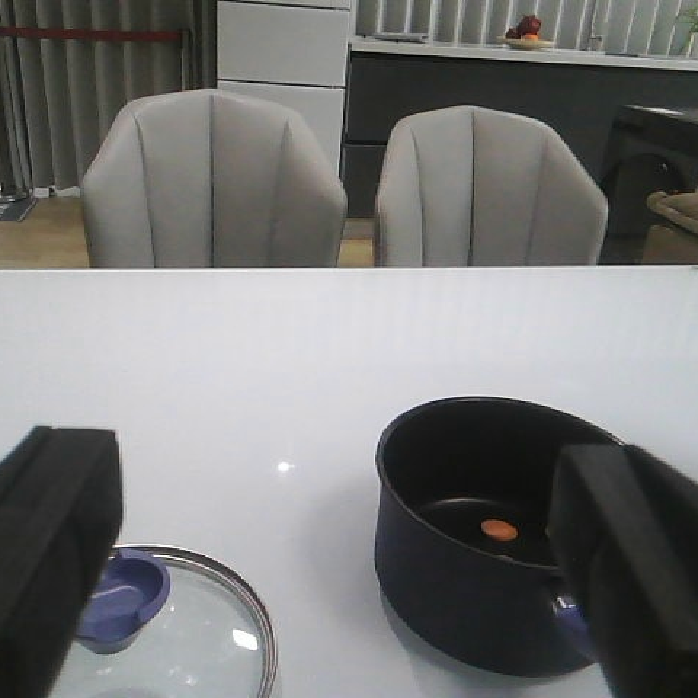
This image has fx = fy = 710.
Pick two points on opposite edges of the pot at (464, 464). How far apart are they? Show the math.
Physical span ≈ 17.4 cm
Edges: (471, 663), (502, 399)
Span in pixels = √((502 − 471)² + (663 − 399)²) = 266 px
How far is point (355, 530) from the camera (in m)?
0.498
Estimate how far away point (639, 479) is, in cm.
9.1
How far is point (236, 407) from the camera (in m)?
0.637
